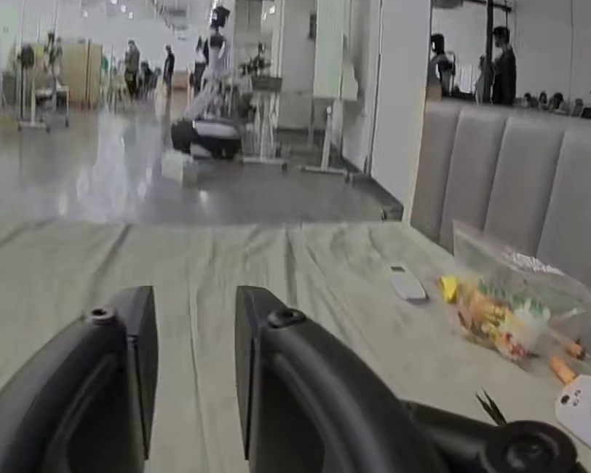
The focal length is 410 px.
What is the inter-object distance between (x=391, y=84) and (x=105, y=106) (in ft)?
16.457

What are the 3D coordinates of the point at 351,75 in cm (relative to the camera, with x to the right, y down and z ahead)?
(55.6, -144.7, 362.0)

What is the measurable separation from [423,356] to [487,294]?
12.8 centimetres

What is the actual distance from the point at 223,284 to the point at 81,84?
21.471 ft

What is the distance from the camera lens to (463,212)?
3.005 ft

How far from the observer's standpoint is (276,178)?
11.728 ft

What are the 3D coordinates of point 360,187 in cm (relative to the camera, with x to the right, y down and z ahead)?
(56.3, -40.2, 355.4)

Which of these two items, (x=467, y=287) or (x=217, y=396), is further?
(x=467, y=287)

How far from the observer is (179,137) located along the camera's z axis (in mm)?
3825

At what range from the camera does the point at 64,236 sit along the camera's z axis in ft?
2.739

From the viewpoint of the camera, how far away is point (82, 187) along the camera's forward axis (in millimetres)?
2750

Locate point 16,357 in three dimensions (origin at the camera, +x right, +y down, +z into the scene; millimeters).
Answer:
(-350, 187, 459)

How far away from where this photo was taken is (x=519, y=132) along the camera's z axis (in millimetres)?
740

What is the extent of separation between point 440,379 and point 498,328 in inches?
4.59

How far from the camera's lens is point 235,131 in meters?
3.953

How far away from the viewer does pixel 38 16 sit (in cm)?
553.2

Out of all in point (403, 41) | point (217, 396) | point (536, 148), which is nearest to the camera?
point (217, 396)

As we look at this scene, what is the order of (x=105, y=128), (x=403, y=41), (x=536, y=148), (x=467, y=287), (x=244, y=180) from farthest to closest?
(x=105, y=128) → (x=244, y=180) → (x=403, y=41) → (x=536, y=148) → (x=467, y=287)

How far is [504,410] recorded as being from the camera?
1.637 ft

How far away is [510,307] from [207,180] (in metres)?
3.011

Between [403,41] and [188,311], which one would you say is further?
[403,41]

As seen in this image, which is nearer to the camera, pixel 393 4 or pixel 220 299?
pixel 220 299

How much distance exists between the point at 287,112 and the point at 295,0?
65.75 inches
